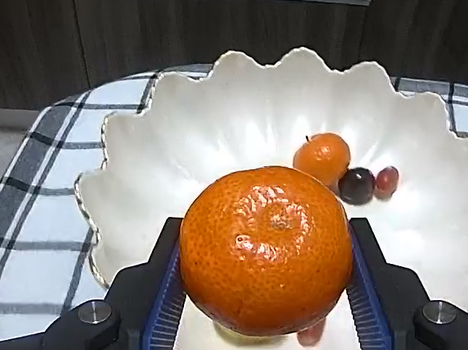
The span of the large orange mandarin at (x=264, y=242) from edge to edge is 4.1 centimeters.
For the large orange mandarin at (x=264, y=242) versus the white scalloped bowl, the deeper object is the white scalloped bowl.
